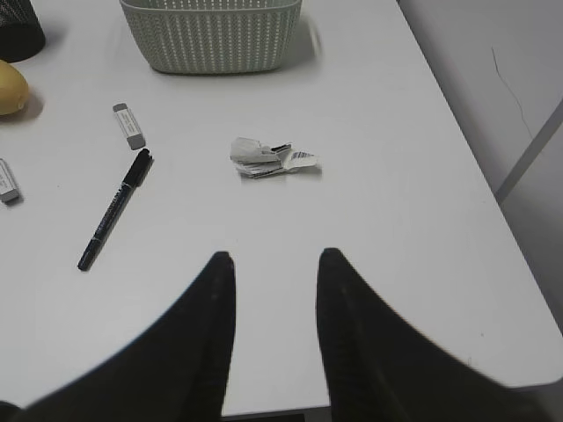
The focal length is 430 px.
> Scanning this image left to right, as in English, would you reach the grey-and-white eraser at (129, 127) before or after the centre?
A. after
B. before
B
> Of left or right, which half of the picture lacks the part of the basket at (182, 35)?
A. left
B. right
B
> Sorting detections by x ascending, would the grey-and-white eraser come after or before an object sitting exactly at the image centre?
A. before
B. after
A
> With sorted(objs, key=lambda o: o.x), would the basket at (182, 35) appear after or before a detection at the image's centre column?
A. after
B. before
B
